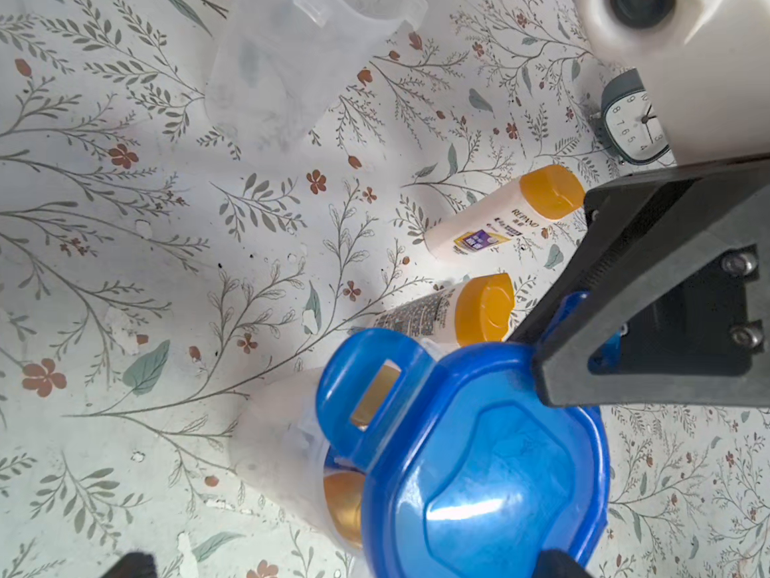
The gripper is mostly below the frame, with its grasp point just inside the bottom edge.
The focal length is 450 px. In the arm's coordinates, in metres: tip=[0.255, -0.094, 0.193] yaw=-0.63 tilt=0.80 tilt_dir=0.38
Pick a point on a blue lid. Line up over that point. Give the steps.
Blue lid: pixel (486, 467)
Where the gripper would land: (200, 474)
Offset right in the picture: about 0.045 m
Offset up in the picture: about 0.018 m
Picture right, in the arm's axes = (cos(yaw), sin(yaw)) = (cos(-0.63), sin(-0.63)) = (0.808, -0.589)
Picture up, in the arm's axes = (-sin(yaw), cos(yaw)) = (0.589, 0.808)
Move = offset right * picture right + offset up * picture up = 0.045 * (0.808, -0.589) + 0.018 * (0.589, 0.808) = (0.047, -0.012) m
New position = tip + move = (0.255, -0.094) + (0.047, -0.012) = (0.302, -0.106) m
Length of the move = sqrt(0.047^2 + (-0.012)^2) = 0.049 m
Lined up before the move (within 0.02 m)? 0.049 >= 0.02, so no
